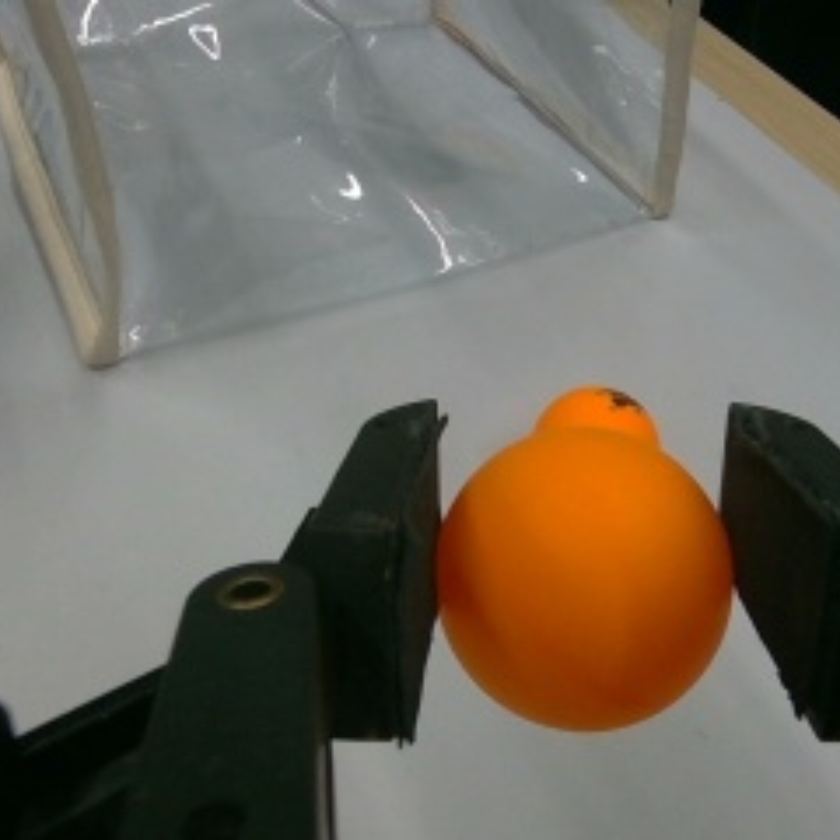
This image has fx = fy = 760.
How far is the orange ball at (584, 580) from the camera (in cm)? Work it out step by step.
Physical size ≈ 3.4 cm
Endpoints: (477, 474), (688, 684)
Size in pixels = √((688 - 477)² + (684 - 474)²) = 298 px
Distance = focal length · physical size / size in pixels = 760 · 3.4 / 298 = 8.7 cm
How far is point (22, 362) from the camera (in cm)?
25.1
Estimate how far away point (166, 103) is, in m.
0.35
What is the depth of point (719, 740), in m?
0.20
